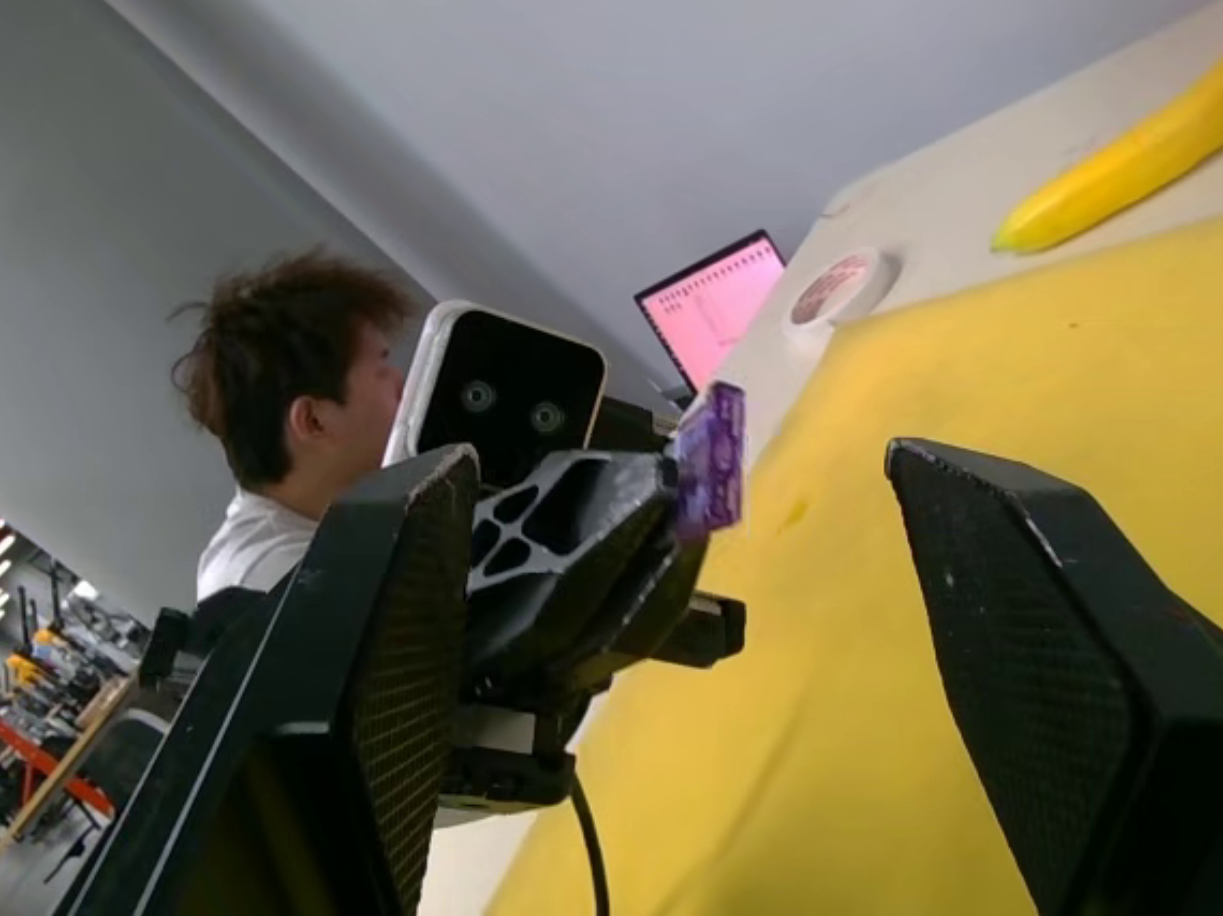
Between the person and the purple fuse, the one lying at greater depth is the person.
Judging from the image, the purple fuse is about 0.7 in long.
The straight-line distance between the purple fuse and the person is 34.3 in.
